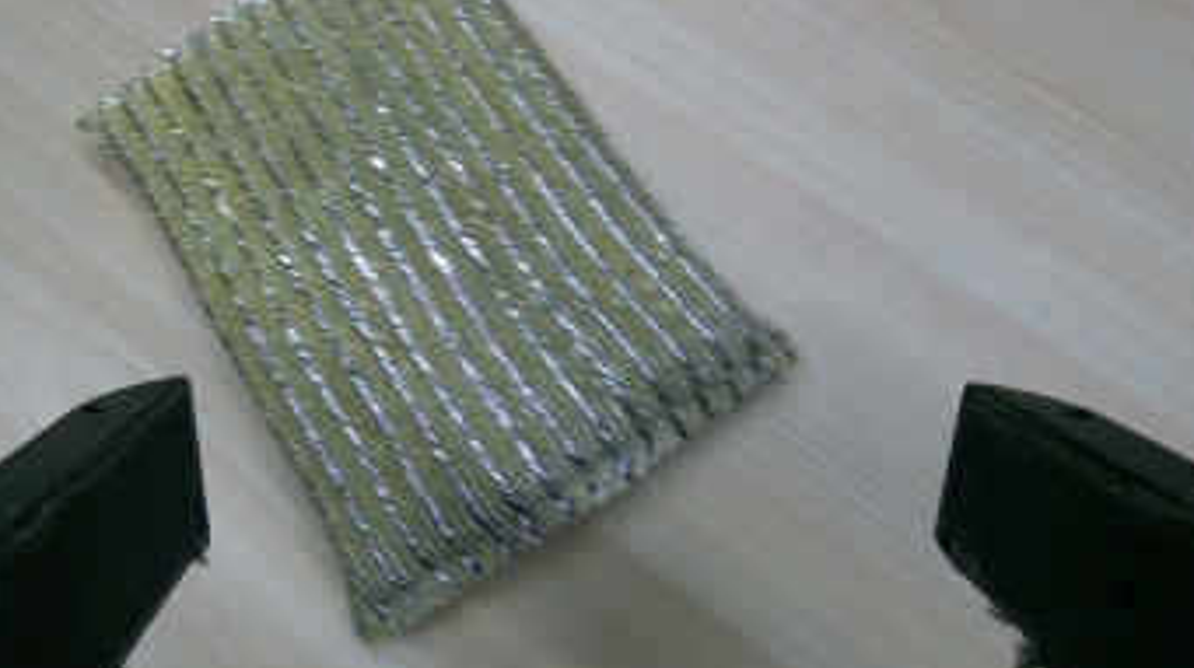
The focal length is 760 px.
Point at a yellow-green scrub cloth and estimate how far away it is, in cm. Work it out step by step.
Pixel: (491, 340)
Endpoints: (243, 369), (601, 136)
Apparent size = sqrt((601 - 243)^2 + (369 - 136)^2) = 427 px
Physical size ≈ 8.9 cm
Depth = focal length * physical size / apparent size = 760 * 8.9 / 427 = 15.8 cm
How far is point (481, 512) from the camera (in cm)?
14.2
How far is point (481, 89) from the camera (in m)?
0.165
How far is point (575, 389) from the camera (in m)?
0.147
